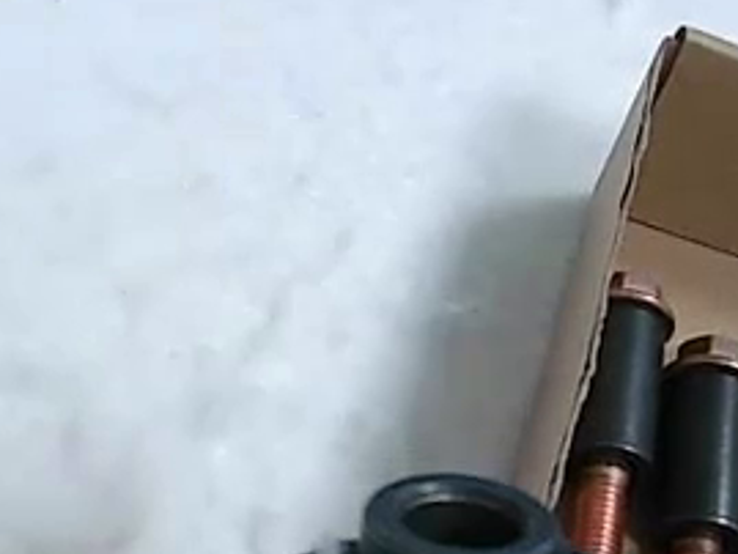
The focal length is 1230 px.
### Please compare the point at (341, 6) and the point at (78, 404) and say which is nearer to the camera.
The point at (78, 404)

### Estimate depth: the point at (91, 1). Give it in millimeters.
292 millimeters

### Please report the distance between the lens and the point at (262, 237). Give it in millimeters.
257 millimeters

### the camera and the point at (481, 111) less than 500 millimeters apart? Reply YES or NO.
YES

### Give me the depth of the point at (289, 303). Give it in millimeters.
248 millimeters

